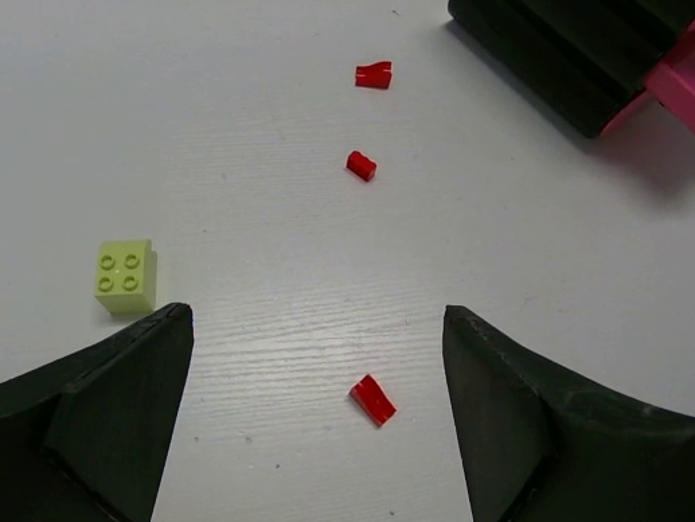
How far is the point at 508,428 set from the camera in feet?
0.30

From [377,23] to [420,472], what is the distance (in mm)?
419

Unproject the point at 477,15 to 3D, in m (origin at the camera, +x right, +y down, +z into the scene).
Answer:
(0.122, -0.230, 0.494)

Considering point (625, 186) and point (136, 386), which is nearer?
point (136, 386)

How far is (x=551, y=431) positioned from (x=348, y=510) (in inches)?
12.02

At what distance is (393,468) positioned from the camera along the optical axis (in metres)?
0.36

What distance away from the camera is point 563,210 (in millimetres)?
462

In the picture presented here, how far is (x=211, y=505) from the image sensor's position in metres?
0.34

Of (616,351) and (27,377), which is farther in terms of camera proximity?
(616,351)

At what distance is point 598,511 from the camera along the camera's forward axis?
0.208 ft

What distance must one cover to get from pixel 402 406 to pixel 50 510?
319 millimetres

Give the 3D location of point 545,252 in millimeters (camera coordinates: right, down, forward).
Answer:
(164, -7, 442)

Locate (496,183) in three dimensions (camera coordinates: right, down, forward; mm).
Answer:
(131, -68, 466)

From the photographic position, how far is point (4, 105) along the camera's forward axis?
0.44 metres

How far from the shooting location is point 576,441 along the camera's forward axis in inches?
2.67

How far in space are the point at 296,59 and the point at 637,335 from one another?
0.38 m

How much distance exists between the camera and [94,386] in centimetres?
9.0

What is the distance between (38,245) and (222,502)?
235 millimetres

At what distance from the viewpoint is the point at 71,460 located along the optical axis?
0.08 m

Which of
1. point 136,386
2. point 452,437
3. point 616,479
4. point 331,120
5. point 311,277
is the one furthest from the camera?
point 331,120

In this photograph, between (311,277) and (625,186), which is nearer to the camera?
(311,277)

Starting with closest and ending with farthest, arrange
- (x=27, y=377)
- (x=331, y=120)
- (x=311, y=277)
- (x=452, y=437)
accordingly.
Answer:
(x=27, y=377) → (x=452, y=437) → (x=311, y=277) → (x=331, y=120)

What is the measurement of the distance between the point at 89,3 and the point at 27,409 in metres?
0.54
